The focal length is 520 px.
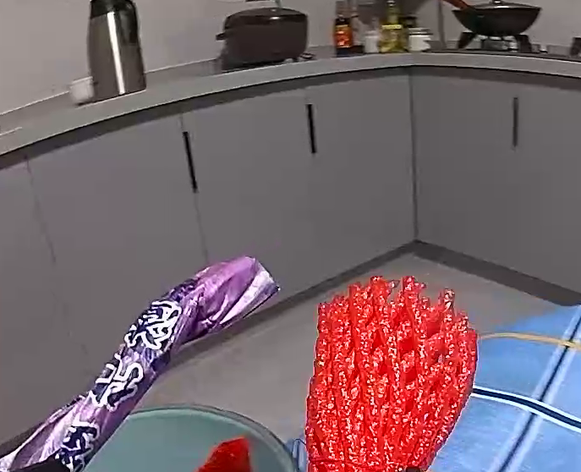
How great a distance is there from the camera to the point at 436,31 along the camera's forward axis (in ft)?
7.247

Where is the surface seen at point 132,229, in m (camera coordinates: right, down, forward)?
(-0.389, -0.027, 1.256)

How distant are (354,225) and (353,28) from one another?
998mm

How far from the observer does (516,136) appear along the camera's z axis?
1.476 m

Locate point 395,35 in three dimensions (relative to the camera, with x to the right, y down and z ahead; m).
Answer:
(0.367, -0.773, 1.847)

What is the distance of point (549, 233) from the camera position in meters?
1.469

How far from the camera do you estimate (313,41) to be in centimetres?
214.7

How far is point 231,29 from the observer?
166.3 centimetres

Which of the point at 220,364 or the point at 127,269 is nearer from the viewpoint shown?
the point at 127,269

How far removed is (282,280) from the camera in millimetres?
1606

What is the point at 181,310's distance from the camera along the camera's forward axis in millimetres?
217

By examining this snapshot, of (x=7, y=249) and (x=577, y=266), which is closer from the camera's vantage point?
(x=7, y=249)

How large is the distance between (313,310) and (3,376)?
97.9cm

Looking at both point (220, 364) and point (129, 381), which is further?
point (220, 364)

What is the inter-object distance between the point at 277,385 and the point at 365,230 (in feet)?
2.166

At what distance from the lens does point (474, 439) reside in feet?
0.879

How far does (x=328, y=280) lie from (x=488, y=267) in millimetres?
555
